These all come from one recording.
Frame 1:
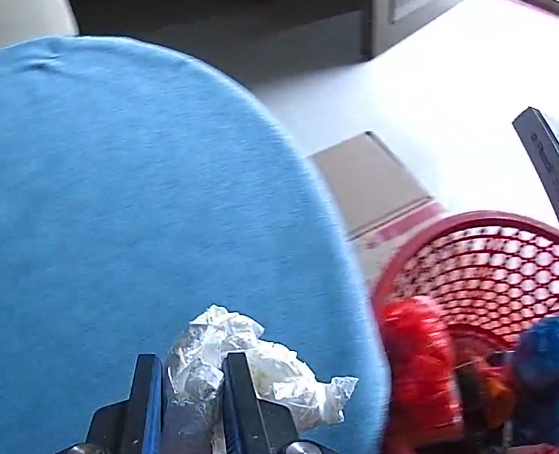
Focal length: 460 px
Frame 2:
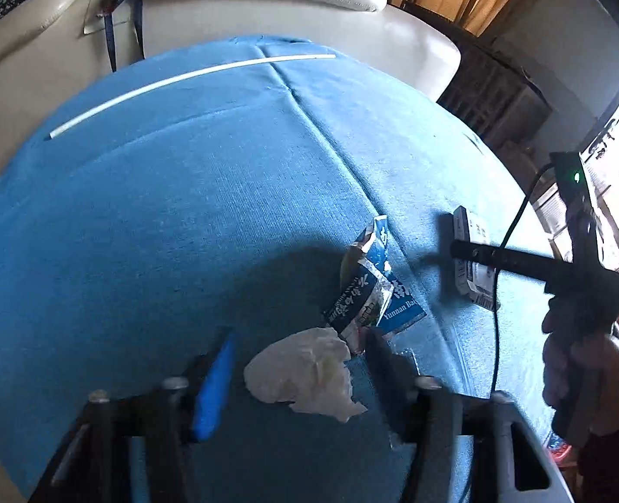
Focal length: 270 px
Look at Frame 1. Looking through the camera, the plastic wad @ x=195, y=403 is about 0.11 meters away.
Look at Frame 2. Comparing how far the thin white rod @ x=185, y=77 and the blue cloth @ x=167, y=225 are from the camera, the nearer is the blue cloth.
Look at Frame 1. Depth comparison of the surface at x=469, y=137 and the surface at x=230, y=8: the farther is the surface at x=230, y=8.
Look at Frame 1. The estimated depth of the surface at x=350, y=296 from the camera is 0.26 meters.
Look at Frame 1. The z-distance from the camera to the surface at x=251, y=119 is 0.36 meters.
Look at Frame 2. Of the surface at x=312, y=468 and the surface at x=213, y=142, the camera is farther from the surface at x=213, y=142.
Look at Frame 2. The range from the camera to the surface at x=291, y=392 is 0.12 meters.
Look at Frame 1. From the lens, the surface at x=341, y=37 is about 1.57 meters away.
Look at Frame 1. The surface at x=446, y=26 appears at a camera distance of 1.63 meters.
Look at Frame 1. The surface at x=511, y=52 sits 1.52 meters from the camera.
